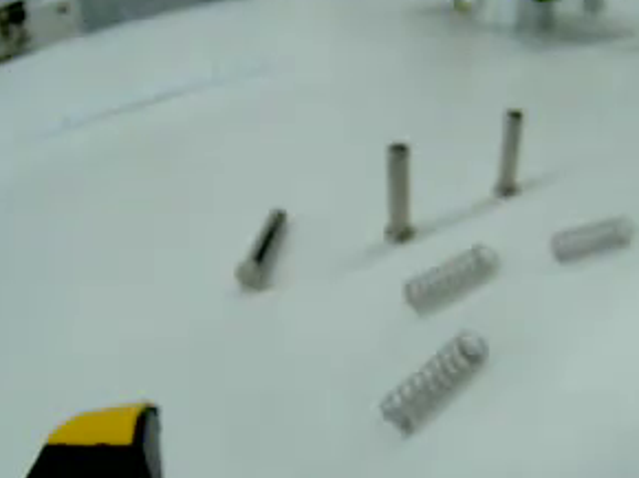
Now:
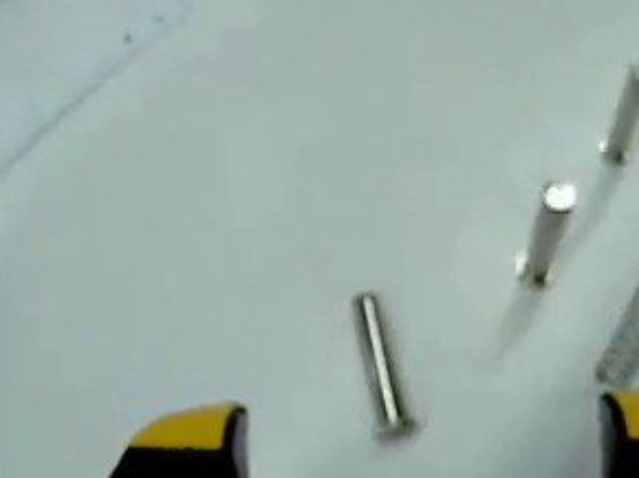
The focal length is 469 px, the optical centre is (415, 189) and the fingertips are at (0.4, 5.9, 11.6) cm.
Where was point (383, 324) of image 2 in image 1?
[279, 227]
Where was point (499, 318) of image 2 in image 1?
[362, 250]
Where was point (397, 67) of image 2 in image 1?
[386, 121]
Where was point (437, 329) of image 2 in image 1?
[320, 244]
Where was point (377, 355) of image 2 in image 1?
[262, 235]
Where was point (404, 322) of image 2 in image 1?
[298, 235]
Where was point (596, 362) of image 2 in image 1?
[407, 282]
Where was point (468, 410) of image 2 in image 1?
[314, 290]
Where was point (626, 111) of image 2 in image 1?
[509, 145]
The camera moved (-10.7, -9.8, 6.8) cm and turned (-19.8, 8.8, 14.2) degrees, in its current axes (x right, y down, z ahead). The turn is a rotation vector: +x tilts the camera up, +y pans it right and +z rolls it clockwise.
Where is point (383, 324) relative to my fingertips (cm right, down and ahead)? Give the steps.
In image 1: (279, 227)
Lens distortion: small
With the camera's turn undone = (279, 227) rotated by (19.8, -8.8, -14.2) degrees = (187, 106)
Parallax in y = 106 − 324 = -218 px
Pixels from centre = 106 − 189 = -83 px
Depth = (focal length × move down − pixels from centre × move ahead) / parallax = (469 × (-9.8) − (-83) × 6.8) / (-218) = (-4596.2 − (-564.4)) / (-218) = -4031.8 / (-218) = 18.5 cm
Right of the camera ≈ -1.3 cm
Down from the camera ≈ 5.5 cm
Offset = (right, down, depth) − fingertips = (-1.3, 5.5, 18.5) − (0.4, 5.9, 11.6) = (-1.7, -0.4, 6.9) cm
Between the fingers? no
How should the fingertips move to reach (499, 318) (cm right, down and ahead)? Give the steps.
In image 1: (362, 250)
Lens distortion: small
With the camera's turn undone = (362, 250) rotated by (19.8, -8.8, -14.2) degrees = (283, 108)
Parallax in x = 283 − 499 = -216 px
Pixels from centre = 283 − 415 = -132 px
Depth = (focal length × move right − pixels from centre × move ahead) / parallax = (469 × (-10.7) − (-132) × 6.8) / (-216) = (-5018.3 − (-897.6)) / (-216) = -4120.7 / (-216) = 19.1 cm
Right of the camera ≈ 3.5 cm
Down from the camera ≈ 5.4 cm
Offset = (right, down, depth) − fingertips = (3.5, 5.4, 19.1) − (0.4, 5.9, 11.6) = (3.1, -0.5, 7.5) cm
Between the fingers? no
